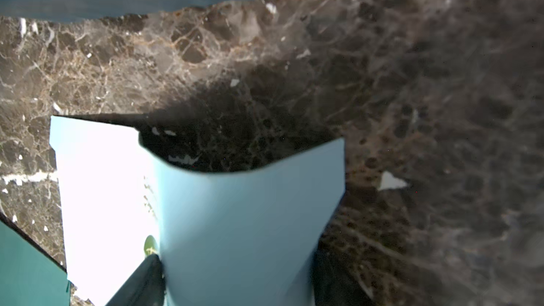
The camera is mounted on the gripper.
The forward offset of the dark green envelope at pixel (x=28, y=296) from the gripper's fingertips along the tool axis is 6 cm.
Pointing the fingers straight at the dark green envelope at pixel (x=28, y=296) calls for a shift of 17 cm to the left and 12 cm down.
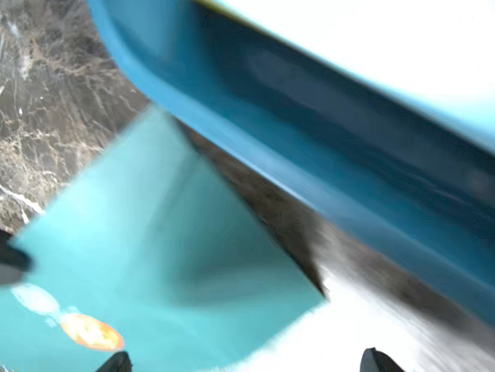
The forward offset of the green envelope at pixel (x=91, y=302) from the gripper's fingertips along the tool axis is 3 cm.
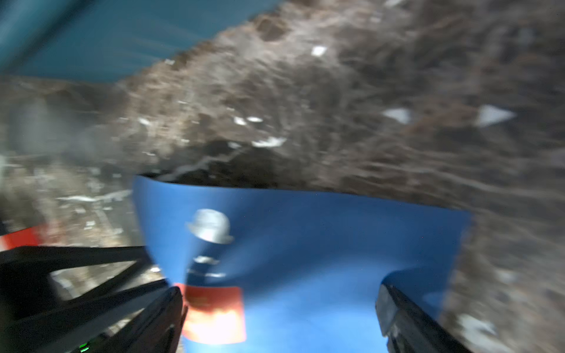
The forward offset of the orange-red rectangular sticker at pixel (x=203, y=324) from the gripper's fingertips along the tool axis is 1 cm.
